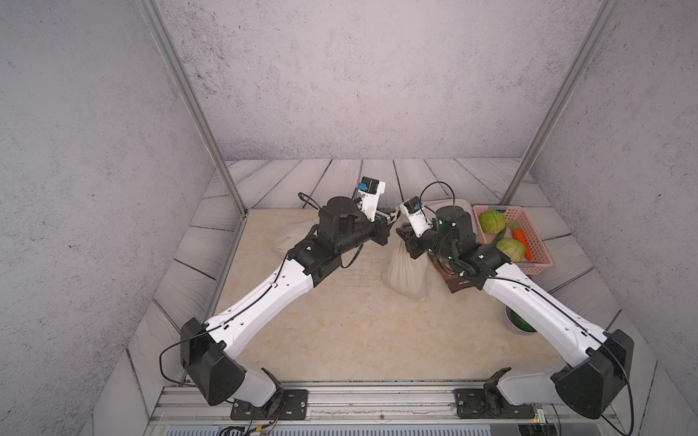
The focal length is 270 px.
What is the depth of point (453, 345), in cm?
85.3
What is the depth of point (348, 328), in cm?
89.3
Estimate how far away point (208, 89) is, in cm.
88.0
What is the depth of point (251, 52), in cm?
80.4
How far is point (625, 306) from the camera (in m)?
0.70
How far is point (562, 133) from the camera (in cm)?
90.6
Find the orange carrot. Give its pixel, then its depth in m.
(518, 234), 1.104 m
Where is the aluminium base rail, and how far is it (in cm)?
(323, 405), 75.7 cm
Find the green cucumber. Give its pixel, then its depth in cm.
(500, 235), 111.7 cm
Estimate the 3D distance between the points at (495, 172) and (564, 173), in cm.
25.7
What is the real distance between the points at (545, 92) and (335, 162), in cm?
75.0
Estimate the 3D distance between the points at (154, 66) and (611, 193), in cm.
127.9
